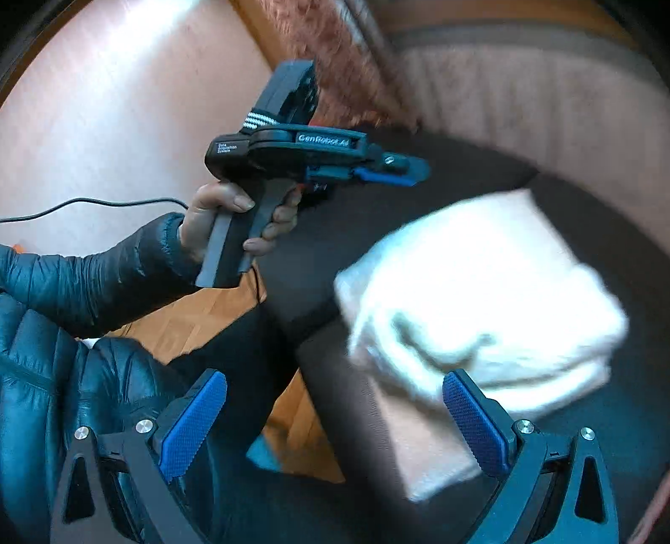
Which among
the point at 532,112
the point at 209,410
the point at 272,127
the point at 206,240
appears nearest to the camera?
the point at 209,410

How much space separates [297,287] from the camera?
43.9 centimetres

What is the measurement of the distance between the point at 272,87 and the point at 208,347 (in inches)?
14.68

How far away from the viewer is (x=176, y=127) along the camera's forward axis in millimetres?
1416

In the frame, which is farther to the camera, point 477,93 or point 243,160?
point 477,93

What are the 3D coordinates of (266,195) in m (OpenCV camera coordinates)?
(-0.053, -0.060, 0.194)

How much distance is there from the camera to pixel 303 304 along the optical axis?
1.337 ft

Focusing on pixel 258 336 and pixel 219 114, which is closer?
pixel 258 336

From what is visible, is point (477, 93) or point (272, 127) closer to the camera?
point (272, 127)

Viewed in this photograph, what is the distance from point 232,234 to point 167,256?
9.8cm

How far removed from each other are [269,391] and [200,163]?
6.173 ft

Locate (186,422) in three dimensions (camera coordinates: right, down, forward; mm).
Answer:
(-52, 51, 70)

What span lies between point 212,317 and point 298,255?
0.950 m

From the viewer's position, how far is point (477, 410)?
72mm

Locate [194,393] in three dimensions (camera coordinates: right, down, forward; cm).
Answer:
(-5.6, 4.7, 8.5)

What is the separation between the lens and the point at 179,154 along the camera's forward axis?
1.546 metres

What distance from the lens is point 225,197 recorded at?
0.605ft

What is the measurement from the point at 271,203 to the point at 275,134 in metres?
0.058

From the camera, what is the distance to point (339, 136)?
0.510 feet

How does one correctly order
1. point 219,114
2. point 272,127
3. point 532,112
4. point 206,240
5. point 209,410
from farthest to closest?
1. point 219,114
2. point 532,112
3. point 206,240
4. point 272,127
5. point 209,410

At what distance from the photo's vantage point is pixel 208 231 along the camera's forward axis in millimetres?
209

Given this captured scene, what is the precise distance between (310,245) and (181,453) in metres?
0.455

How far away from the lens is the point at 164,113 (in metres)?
1.294
